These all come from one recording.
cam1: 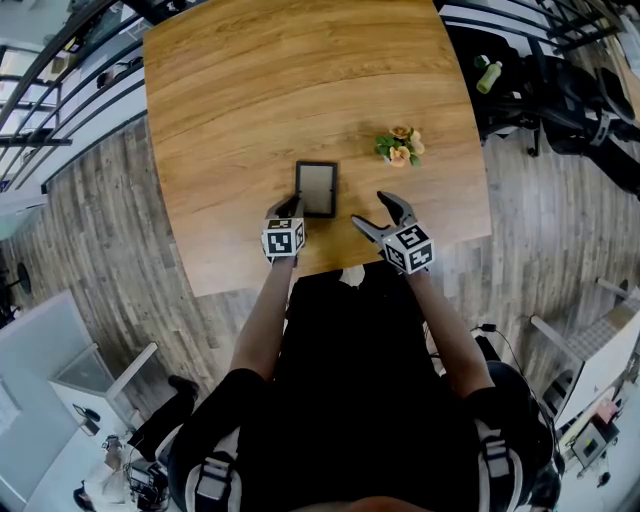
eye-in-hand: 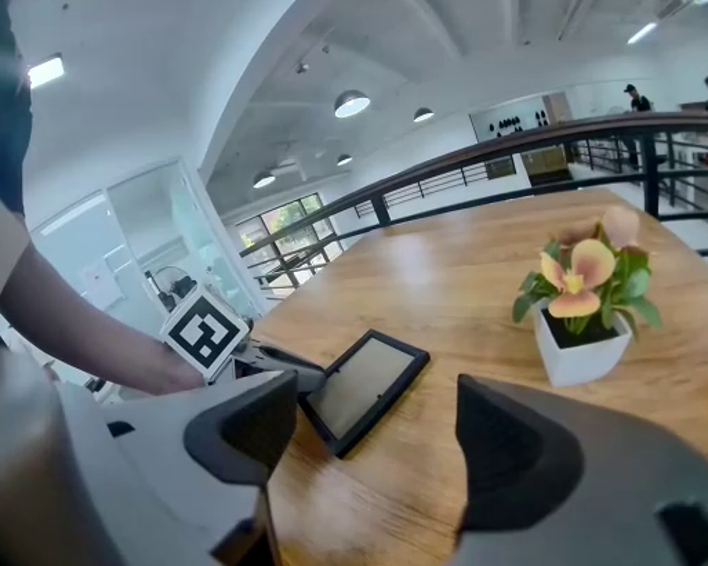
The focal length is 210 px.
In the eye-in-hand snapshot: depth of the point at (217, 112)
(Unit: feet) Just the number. 4.4
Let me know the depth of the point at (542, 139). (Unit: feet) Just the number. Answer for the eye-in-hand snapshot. 1.6
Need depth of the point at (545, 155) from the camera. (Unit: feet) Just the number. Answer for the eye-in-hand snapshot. 10.6
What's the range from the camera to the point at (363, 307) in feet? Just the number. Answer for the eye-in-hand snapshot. 1.4
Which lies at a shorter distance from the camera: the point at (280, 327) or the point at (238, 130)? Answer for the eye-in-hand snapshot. point at (280, 327)
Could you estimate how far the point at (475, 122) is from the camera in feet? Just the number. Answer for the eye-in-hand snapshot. 13.3
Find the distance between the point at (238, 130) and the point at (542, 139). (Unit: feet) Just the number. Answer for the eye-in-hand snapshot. 15.0
